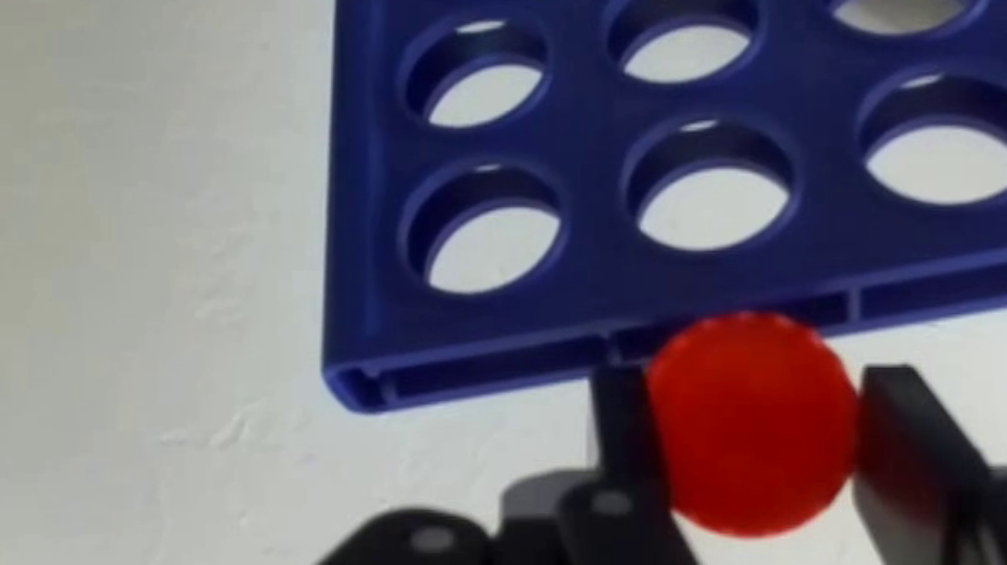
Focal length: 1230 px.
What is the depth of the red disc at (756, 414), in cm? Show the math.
Real size ≈ 2.9 cm
Edges: (737, 315), (780, 531)
Size in the image = √((780 - 737)² + (531 - 315)²) = 220 px
Depth = focal length × real size / size in the image = 1230 × 2.9 / 220 = 16.2 cm
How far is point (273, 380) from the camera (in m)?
0.308
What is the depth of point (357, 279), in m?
0.184
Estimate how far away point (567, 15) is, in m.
0.204
